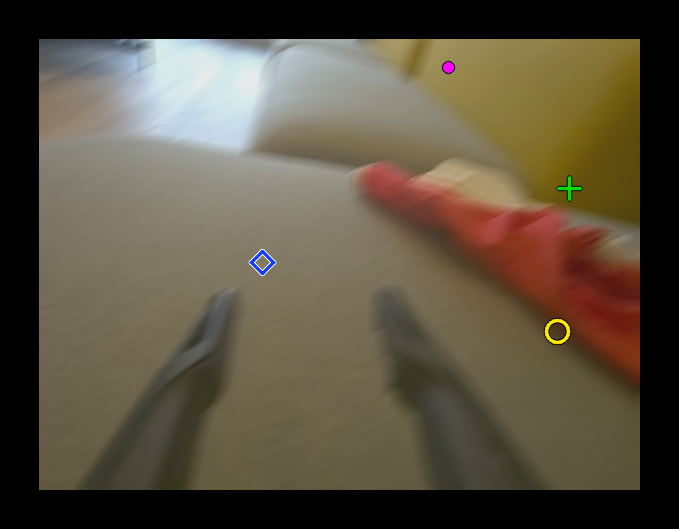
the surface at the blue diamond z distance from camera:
0.263 m
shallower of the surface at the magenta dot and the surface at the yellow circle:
the surface at the yellow circle
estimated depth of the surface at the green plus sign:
0.742 m
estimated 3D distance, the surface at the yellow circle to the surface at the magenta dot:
1.280 m
